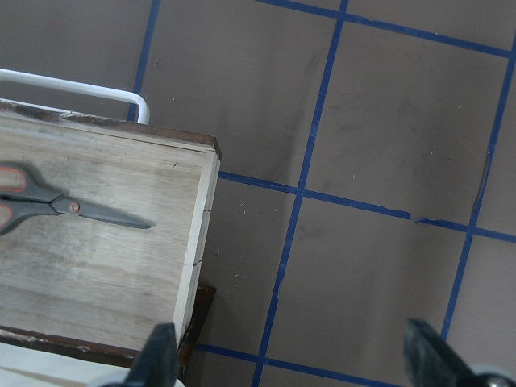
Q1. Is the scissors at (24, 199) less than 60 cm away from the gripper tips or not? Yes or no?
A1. yes

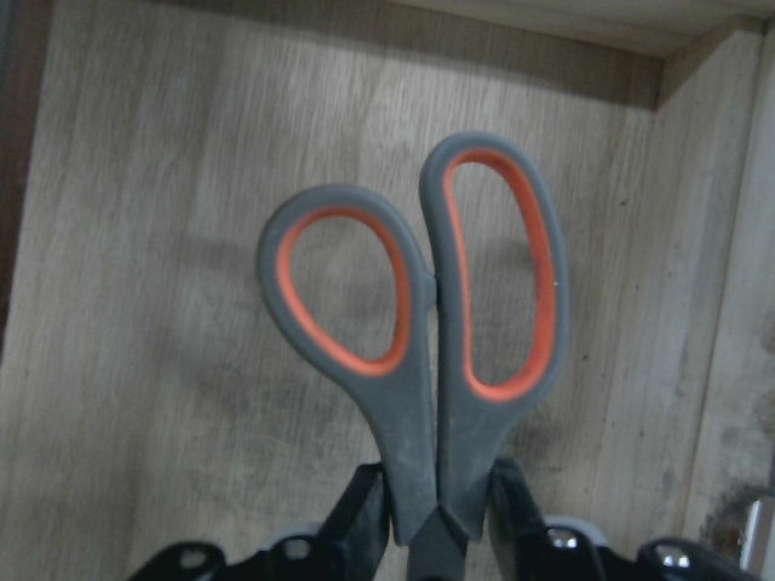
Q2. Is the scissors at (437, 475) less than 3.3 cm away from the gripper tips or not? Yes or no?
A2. yes

